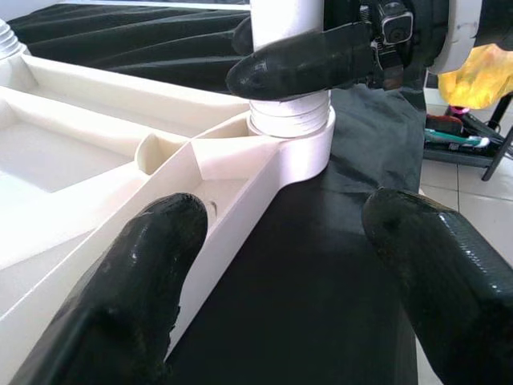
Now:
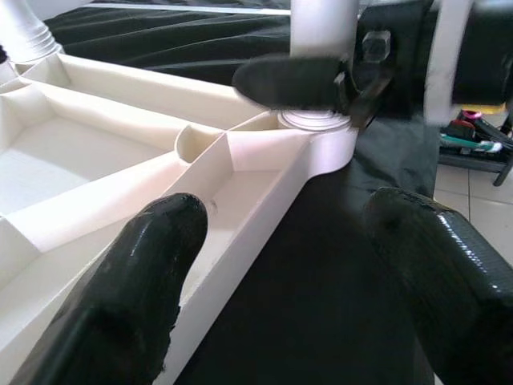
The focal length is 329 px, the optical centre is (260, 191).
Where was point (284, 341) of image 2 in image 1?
[251, 368]
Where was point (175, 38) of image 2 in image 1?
[150, 37]
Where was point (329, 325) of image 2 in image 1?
[299, 348]
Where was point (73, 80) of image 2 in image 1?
[36, 84]
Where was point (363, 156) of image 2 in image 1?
[342, 158]
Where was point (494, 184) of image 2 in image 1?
[483, 178]
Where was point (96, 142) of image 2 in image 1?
[58, 150]
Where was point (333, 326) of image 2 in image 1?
[304, 349]
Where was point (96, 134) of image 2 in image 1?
[59, 141]
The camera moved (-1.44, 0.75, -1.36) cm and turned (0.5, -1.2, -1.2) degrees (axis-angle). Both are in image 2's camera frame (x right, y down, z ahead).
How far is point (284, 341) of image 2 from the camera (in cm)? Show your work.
In image 1: (251, 368)
Lens distortion: small
Without the rotation = (251, 368) rotated by (-0.5, 1.2, 1.2) degrees = (254, 371)
Parallax in x = 254 - 284 = -30 px
Pixels from centre = 254 - 260 = -6 px
Depth = (focal length * move right - pixels from centre * move ahead) / parallax = (329 * (-1.44) - (-6) * (-1.36)) / (-30) = (-473.76 - 8.16) / (-30) = -481.92 / (-30) = 16.1 cm
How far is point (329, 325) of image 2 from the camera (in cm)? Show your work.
In image 1: (299, 348)
Lens distortion: small
Without the rotation = (299, 348) rotated by (-0.5, 1.2, 1.2) degrees = (303, 353)
Parallax in y = 353 - 325 = 28 px
Pixels from centre = 353 - 191 = 162 px
Depth = (focal length * move down - pixels from centre * move ahead) / parallax = (329 * 0.75 - 162 * (-1.36)) / 28 = (246.75 - (-220.32)) / 28 = 467.07 / 28 = 16.7 cm
